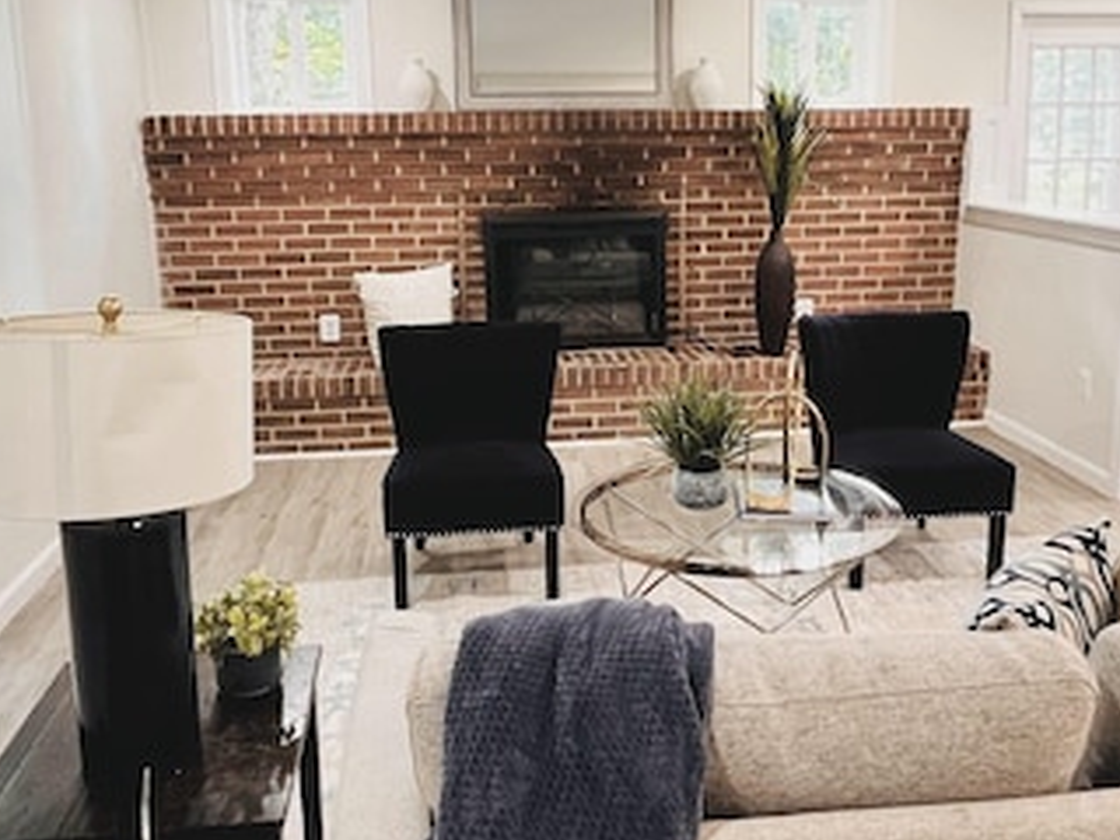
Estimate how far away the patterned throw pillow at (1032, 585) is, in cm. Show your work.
Edge pixels: (972, 615), (1114, 614)
Actual span ~ 20.6 cm
Span in the image = sqrt((1114 - 972)**2 + (615 - 614)**2) = 142 px
Focal length ~ 1050 px
Depth = focal length * actual span / span in the image = 1050 * 20.6 / 142 = 152.3 cm
